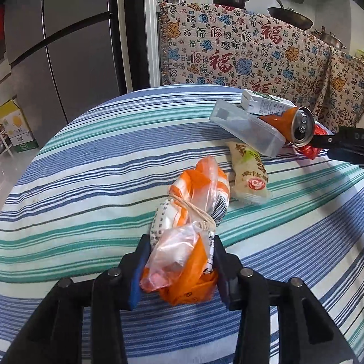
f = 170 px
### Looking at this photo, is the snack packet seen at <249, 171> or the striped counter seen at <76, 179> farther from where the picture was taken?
The striped counter

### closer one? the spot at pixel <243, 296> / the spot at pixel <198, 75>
The spot at pixel <243, 296>

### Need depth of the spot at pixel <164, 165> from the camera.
7.3 inches

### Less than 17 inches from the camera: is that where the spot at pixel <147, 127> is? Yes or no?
Yes

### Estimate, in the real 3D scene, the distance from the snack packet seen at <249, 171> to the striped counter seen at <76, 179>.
7.3 inches

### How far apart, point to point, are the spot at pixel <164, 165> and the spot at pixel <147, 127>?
3.7 inches

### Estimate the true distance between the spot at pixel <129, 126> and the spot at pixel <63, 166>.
4.6 inches

